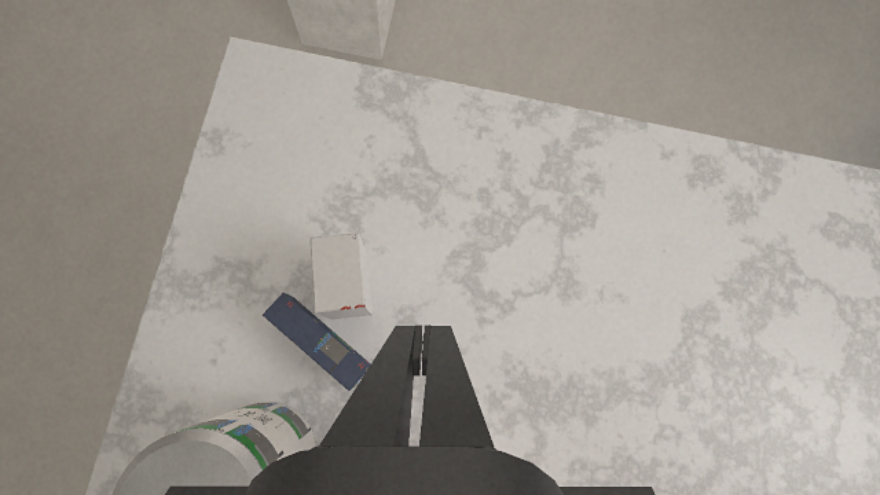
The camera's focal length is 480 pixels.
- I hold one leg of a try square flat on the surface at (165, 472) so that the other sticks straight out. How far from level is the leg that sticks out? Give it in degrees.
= 90
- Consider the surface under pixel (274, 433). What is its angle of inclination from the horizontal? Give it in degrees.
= 90
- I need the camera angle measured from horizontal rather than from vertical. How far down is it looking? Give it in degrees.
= 77
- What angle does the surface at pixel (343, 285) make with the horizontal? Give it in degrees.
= 0
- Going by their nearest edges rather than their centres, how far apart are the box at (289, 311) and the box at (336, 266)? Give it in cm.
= 0.5
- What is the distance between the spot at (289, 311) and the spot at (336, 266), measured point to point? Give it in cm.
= 5.6
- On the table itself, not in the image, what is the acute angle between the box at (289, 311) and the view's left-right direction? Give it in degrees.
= 40
